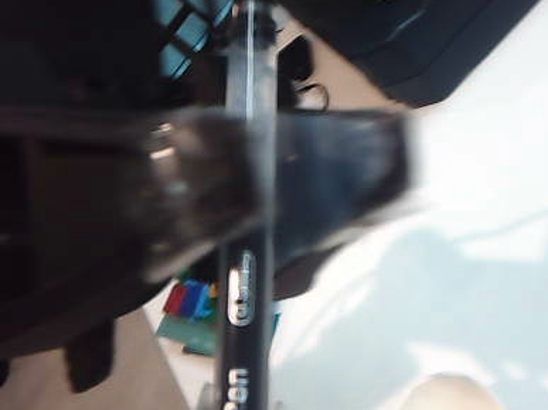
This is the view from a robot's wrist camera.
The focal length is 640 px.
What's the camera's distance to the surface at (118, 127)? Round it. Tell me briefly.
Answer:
10 centimeters, roughly.
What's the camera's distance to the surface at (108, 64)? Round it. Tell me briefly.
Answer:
15 centimeters, roughly.
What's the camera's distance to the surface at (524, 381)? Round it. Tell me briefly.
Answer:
40 centimeters, roughly.
